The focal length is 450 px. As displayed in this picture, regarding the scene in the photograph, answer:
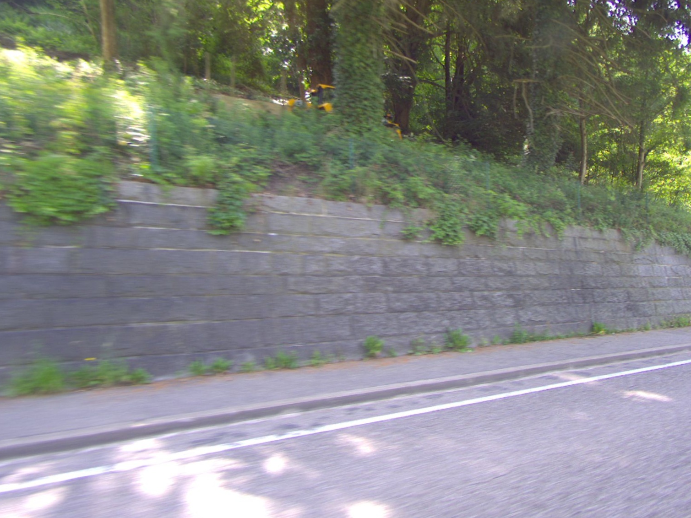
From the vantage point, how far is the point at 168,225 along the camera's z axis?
6.09 m

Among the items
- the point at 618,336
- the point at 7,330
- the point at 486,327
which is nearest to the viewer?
the point at 7,330

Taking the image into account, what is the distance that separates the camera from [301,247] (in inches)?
271

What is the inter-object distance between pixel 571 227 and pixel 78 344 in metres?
9.60

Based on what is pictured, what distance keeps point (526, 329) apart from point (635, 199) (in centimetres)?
814

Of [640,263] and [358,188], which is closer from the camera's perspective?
[358,188]

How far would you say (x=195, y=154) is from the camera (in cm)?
684

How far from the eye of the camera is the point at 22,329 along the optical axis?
521cm

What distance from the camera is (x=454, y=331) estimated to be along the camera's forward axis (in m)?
7.69

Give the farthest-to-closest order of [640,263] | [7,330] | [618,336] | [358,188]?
1. [640,263]
2. [618,336]
3. [358,188]
4. [7,330]

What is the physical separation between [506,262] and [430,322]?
90.2 inches

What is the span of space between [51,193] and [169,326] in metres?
1.96

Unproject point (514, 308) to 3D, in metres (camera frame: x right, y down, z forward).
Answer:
(3.34, 0.93, 8.65)

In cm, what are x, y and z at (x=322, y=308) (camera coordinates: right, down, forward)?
(-34, 72, 689)

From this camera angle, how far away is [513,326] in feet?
27.4

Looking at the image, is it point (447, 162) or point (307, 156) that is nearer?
point (307, 156)

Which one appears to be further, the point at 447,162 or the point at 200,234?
the point at 447,162

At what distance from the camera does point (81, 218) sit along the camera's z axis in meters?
5.68

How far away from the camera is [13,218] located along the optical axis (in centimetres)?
538

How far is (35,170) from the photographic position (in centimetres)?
550

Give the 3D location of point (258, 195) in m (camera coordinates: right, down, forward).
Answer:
(-1.24, -0.88, 6.65)

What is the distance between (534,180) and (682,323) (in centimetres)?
515

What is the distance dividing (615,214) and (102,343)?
37.4ft
